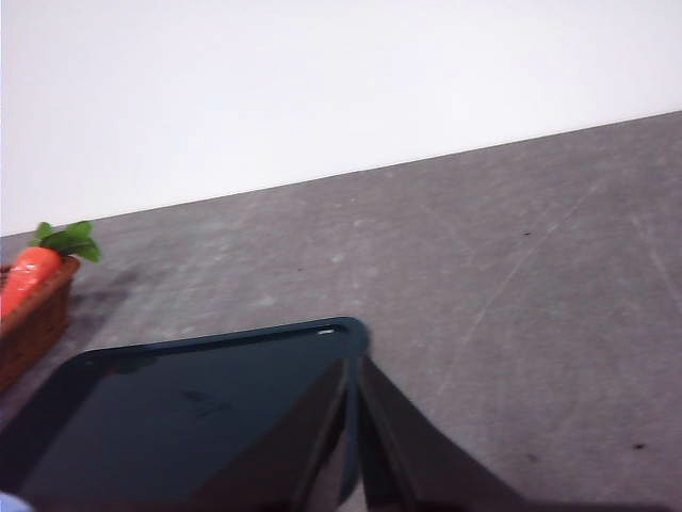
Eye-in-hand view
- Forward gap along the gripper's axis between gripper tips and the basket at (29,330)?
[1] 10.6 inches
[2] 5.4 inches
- [1]
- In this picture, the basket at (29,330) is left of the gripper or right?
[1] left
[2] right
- [1]
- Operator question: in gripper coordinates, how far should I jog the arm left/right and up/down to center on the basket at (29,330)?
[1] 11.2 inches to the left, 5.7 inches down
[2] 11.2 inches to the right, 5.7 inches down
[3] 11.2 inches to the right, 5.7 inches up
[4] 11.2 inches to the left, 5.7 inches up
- [1]
